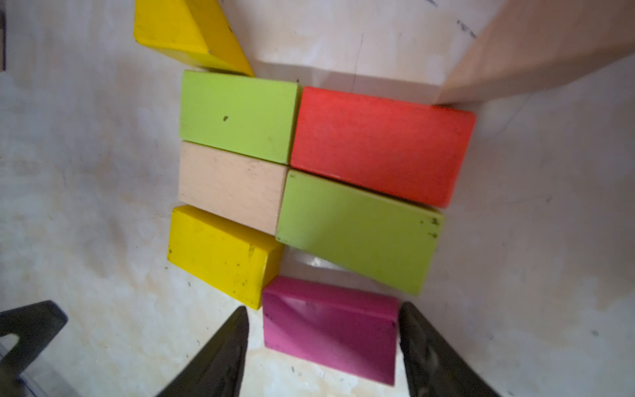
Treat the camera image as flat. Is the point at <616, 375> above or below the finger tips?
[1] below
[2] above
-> 1
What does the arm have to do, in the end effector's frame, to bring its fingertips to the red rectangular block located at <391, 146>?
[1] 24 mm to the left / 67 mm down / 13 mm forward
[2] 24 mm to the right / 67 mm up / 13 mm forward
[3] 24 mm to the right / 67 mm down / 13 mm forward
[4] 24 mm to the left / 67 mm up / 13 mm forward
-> 2
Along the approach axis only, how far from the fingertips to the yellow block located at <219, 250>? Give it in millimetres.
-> 24 mm
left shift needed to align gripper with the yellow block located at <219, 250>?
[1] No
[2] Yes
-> 2
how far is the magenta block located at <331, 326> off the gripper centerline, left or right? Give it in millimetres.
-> 5 mm to the right
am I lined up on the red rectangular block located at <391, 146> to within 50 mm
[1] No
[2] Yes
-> 1
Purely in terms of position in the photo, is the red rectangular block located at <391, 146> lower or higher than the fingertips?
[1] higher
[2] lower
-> 1
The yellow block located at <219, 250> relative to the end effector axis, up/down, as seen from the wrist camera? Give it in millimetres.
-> 16 mm up
